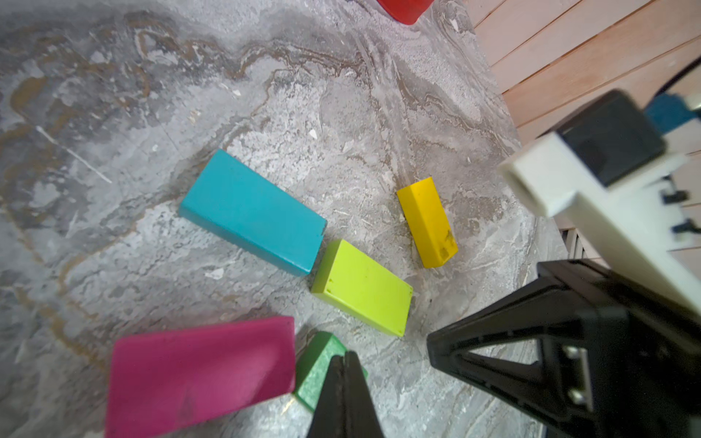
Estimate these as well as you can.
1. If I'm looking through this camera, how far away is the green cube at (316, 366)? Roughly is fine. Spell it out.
eleven centimetres
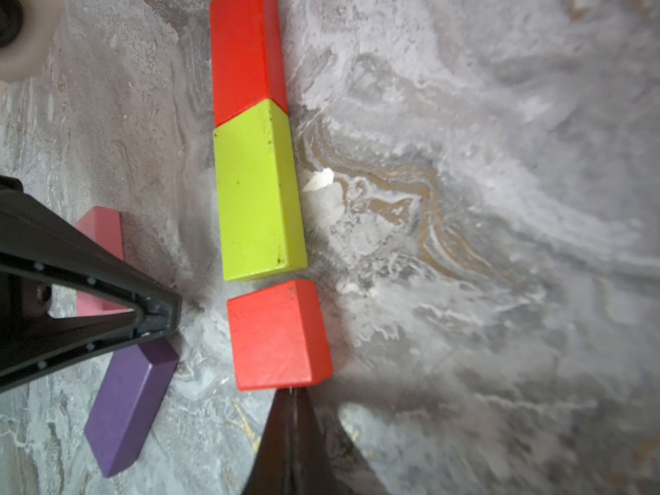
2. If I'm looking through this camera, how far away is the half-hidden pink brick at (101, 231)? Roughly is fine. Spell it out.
fourteen centimetres
